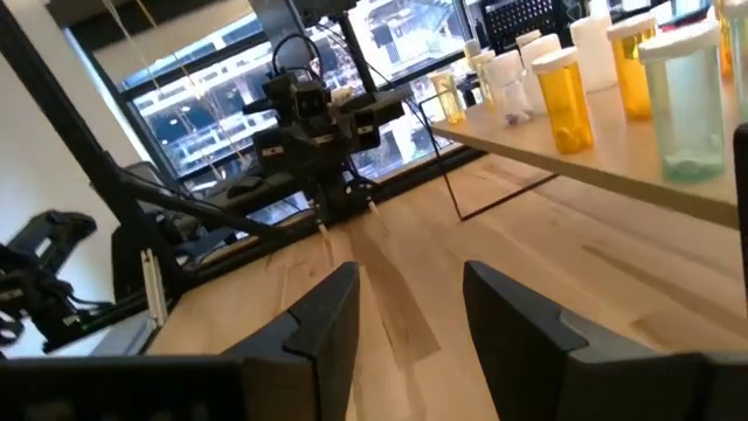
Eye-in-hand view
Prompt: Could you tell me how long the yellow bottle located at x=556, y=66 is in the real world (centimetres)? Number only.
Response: 6.3

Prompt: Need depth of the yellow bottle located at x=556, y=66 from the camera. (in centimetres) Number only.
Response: 21.9

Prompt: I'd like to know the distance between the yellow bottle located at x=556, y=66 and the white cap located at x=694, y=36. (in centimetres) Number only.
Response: 7.7

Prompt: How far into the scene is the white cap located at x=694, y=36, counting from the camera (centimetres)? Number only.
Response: 14.7

